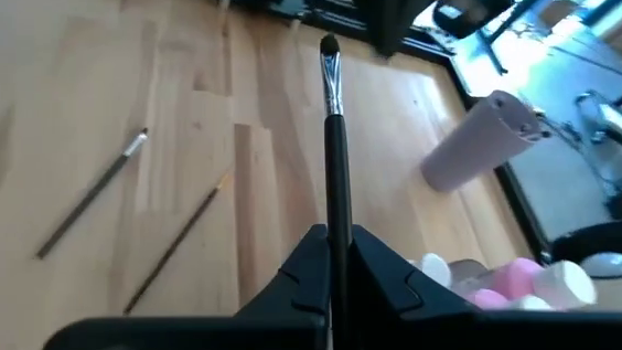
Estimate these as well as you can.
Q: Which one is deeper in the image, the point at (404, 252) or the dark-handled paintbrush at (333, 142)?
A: The point at (404, 252).
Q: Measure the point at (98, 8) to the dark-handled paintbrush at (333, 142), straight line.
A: Approx. 42.7 cm.
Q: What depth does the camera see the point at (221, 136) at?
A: Approx. 37.7 cm.
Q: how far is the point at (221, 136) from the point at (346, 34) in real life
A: Approx. 31.8 cm.
